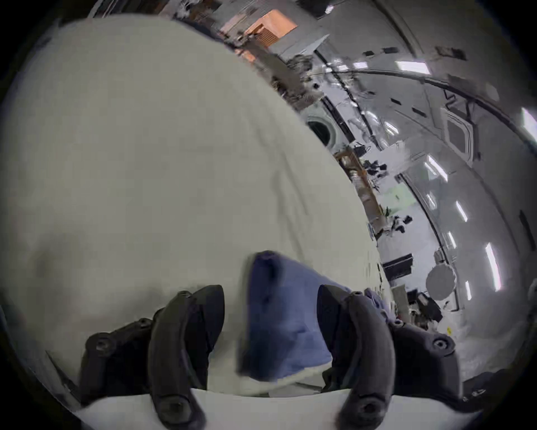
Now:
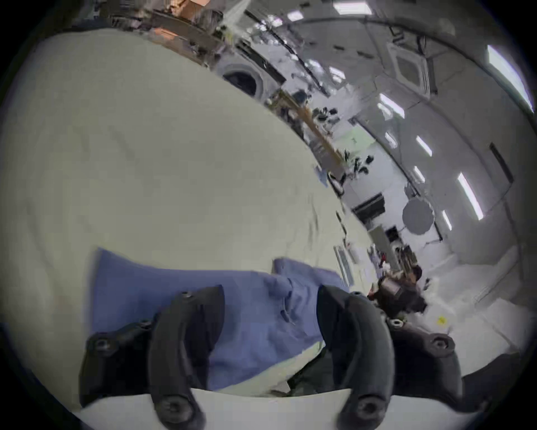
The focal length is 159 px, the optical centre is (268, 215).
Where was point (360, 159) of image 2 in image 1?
[399, 218]
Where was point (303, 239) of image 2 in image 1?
[367, 276]
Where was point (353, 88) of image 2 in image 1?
[404, 145]
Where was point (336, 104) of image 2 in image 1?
[386, 159]
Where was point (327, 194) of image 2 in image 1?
[374, 248]
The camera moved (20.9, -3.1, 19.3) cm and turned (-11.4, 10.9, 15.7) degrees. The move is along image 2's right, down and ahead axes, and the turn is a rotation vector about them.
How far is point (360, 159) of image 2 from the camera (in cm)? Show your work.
Same point in image 1: (399, 218)
Lens distortion: too large to triangulate
Depth ≈ 368.1 cm
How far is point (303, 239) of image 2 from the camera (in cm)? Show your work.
Same point in image 1: (367, 276)
Lens distortion: too large to triangulate
Depth ≈ 38.2 cm
